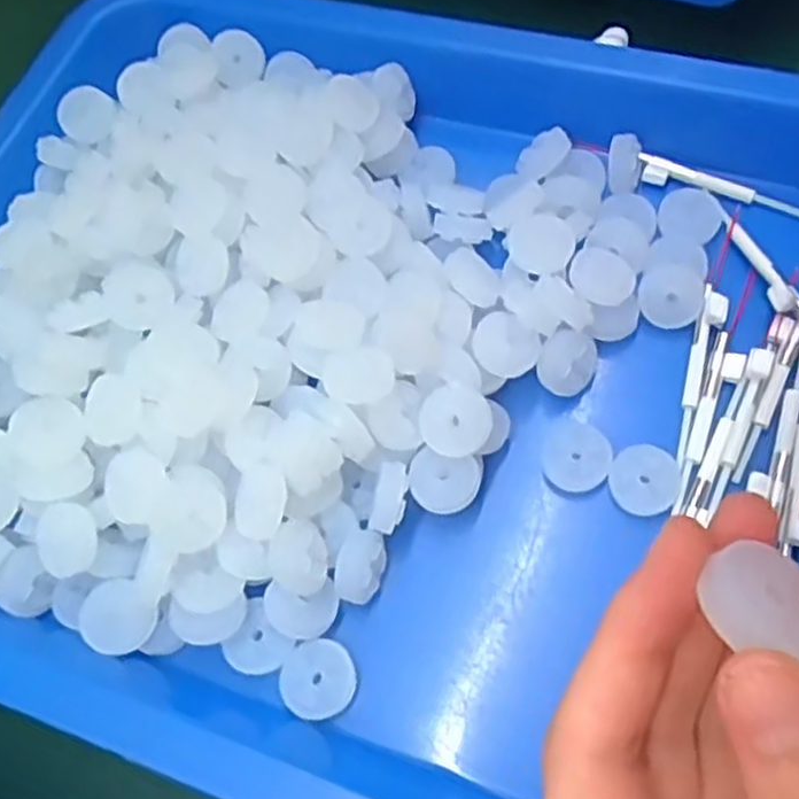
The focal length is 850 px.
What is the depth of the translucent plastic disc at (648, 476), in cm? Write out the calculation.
Endpoints: (644, 444), (644, 517)
Physical size: about 2.2 cm
Size in pixels = 517 - 444 = 73 px
Distance = focal length * physical size / size in pixels = 850 * 2.2 / 73 = 25.6 cm
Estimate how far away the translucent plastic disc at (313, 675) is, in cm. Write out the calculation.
Endpoints: (319, 638), (319, 722)
Physical size: about 2.4 cm
Size in pixels = 722 - 638 = 84 px
Distance = focal length * physical size / size in pixels = 850 * 2.4 / 84 = 24.3 cm
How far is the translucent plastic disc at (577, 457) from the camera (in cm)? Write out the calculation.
Endpoints: (576, 420), (576, 495)
Physical size: about 2.3 cm
Size in pixels = 495 - 420 = 75 px
Distance = focal length * physical size / size in pixels = 850 * 2.3 / 75 = 26.1 cm
